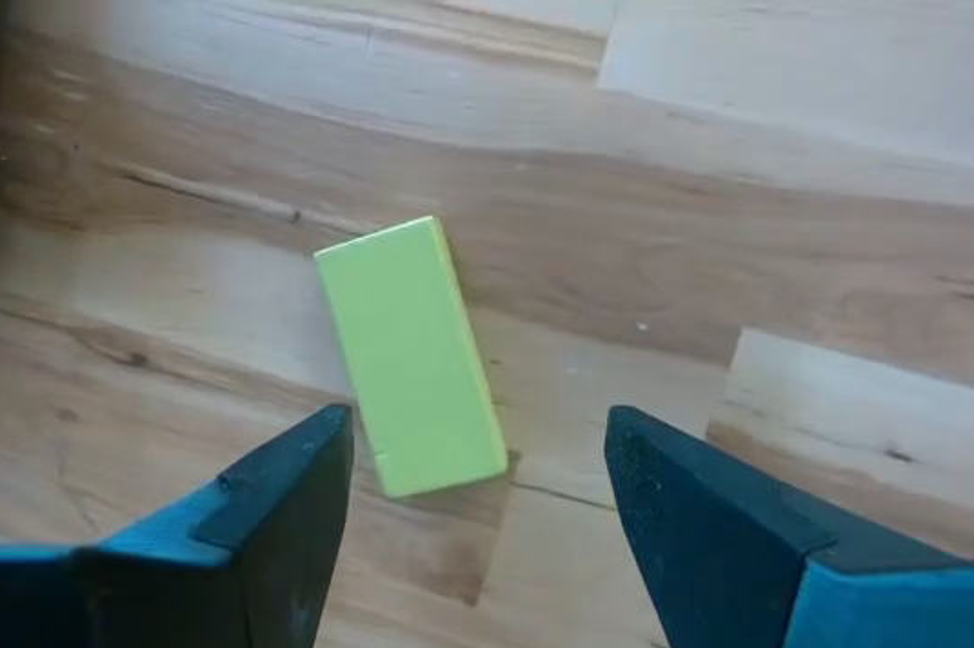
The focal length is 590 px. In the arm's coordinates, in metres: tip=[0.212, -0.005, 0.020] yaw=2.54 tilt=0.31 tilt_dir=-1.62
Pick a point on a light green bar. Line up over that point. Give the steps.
Light green bar: at (409, 356)
Where the gripper would land: (500, 402)
Gap right in the image: about -0.021 m
Gap up in the image: about 0.011 m
Image right, in the arm's axes = (cos(yaw), sin(yaw)) = (cos(2.54), sin(2.54)) = (-0.824, 0.566)
Image up, in the arm's axes = (-sin(yaw), cos(yaw)) = (-0.566, -0.824)
Move = gap right * image right + gap up * image up = -0.021 * (-0.824, 0.566) + 0.011 * (-0.566, -0.824) = (0.011, -0.021) m
Goal = tip + move = (0.212, -0.005) + (0.011, -0.021) = (0.223, -0.026) m
Distance to move = sqrt(0.011^2 + (-0.021)^2) = 0.024 m
Lined up before the move (within 0.02 m)? 0.024 >= 0.02, so no
